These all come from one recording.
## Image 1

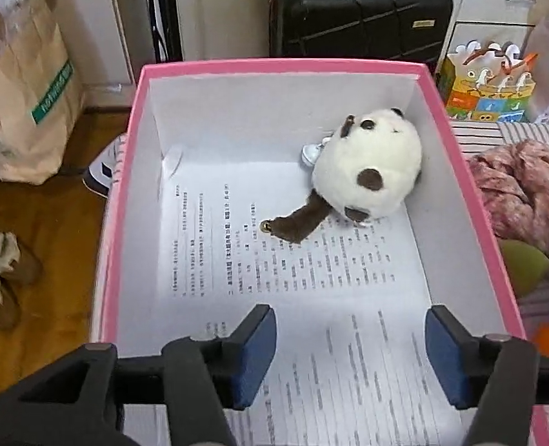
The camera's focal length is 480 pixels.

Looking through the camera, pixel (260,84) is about 13.0 inches away.
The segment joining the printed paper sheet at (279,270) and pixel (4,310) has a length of 35.9 inches.
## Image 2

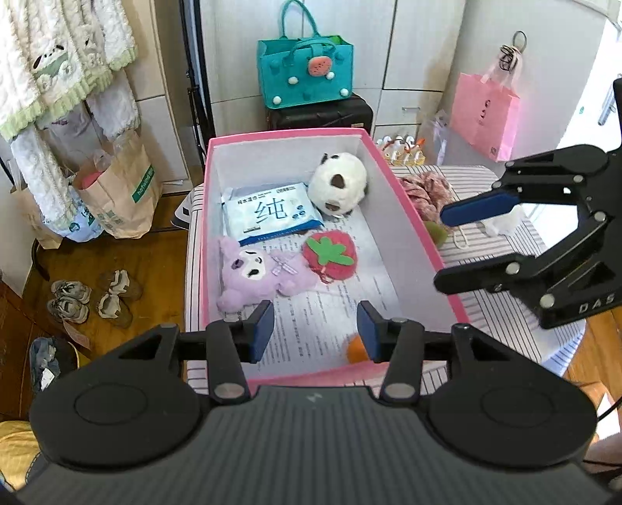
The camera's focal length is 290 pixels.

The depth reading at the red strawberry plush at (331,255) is 12.7 inches.
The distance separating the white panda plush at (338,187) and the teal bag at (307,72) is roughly 24.5 inches.
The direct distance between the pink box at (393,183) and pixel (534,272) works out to 8.6 inches.
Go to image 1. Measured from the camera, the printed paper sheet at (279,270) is 13.8 inches away.
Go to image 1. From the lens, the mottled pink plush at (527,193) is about 13.9 inches away.
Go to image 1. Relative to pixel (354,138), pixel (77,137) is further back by 38.1 inches.
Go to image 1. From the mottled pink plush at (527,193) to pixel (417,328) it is 5.8 inches.
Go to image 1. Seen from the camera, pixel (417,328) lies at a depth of 12.7 inches.
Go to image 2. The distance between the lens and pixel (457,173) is 20.0 inches.
